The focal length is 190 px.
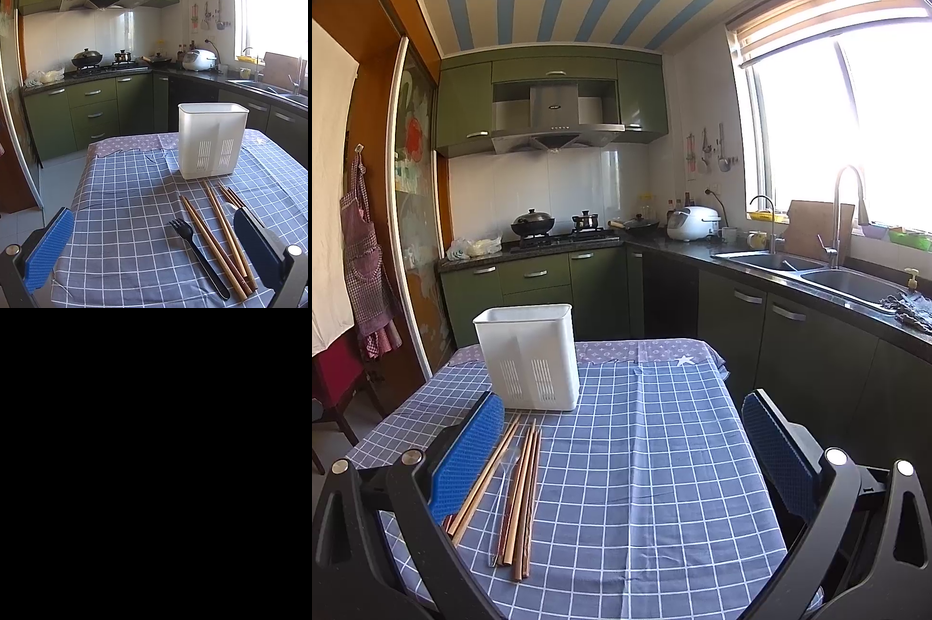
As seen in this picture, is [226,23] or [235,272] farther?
[226,23]

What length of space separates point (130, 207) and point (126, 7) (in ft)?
7.800

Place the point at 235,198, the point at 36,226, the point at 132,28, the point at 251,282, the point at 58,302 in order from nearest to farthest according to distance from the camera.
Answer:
the point at 58,302 < the point at 251,282 < the point at 235,198 < the point at 36,226 < the point at 132,28

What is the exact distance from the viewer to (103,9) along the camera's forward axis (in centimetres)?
161.1

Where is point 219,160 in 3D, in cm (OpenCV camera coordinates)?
(14.6, 1.5, 41.2)

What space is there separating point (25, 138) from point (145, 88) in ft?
4.072

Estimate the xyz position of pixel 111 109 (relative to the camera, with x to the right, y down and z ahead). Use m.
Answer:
(-0.417, -0.434, 1.827)

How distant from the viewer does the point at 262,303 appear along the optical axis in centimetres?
17.2

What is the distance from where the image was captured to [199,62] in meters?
1.605

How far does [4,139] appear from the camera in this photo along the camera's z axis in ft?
3.093

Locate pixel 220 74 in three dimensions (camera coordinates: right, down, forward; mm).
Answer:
(596, -718, 1563)

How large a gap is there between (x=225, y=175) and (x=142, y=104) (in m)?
1.655

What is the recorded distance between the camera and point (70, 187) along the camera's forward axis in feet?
4.895

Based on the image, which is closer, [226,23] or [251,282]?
[251,282]

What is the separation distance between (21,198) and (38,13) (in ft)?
6.206

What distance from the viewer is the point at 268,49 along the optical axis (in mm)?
1307

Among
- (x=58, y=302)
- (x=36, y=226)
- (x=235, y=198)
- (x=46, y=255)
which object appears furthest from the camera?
(x=36, y=226)

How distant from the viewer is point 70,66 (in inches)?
73.60

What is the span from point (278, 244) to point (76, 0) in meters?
2.076

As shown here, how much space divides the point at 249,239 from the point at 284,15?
6.078ft

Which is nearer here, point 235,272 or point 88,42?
point 235,272

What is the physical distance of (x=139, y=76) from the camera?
1.798 m

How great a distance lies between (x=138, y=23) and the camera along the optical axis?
201.4 centimetres
